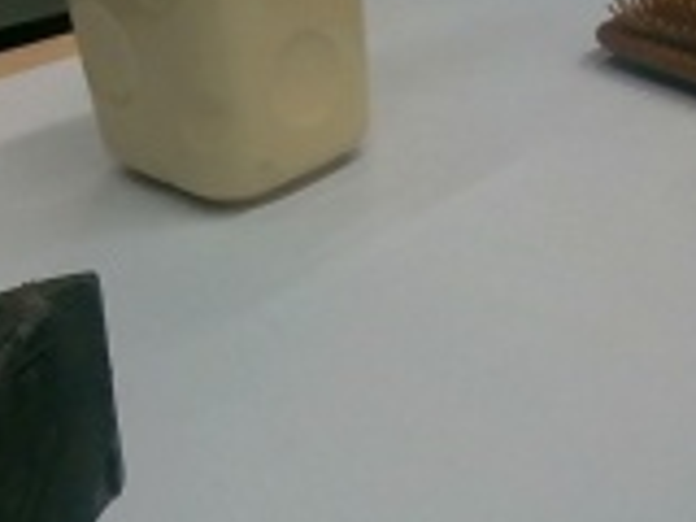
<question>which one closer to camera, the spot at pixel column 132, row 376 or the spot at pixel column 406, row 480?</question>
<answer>The spot at pixel column 406, row 480</answer>
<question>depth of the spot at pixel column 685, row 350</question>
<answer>About 0.255 m</answer>
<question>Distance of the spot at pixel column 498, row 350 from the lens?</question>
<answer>About 0.263 m</answer>
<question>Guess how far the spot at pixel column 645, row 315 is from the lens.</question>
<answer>About 0.271 m</answer>
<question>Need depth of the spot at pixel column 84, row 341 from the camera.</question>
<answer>About 0.091 m</answer>
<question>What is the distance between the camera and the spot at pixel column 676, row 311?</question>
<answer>About 0.271 m</answer>
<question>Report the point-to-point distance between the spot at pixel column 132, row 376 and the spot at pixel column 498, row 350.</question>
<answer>About 0.100 m</answer>
